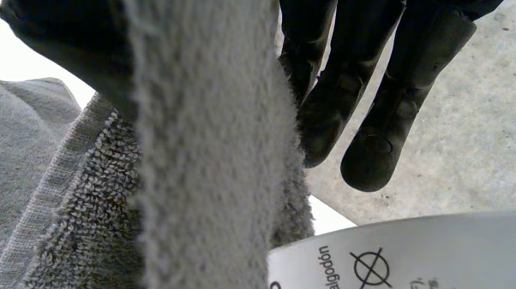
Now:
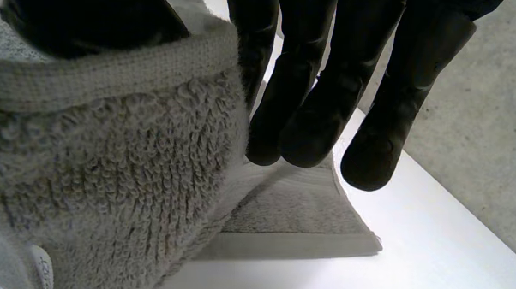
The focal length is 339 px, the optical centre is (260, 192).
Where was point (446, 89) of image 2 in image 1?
[399, 176]
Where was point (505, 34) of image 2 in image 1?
[437, 125]
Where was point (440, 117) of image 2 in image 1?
[400, 202]
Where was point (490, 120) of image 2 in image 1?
[447, 200]
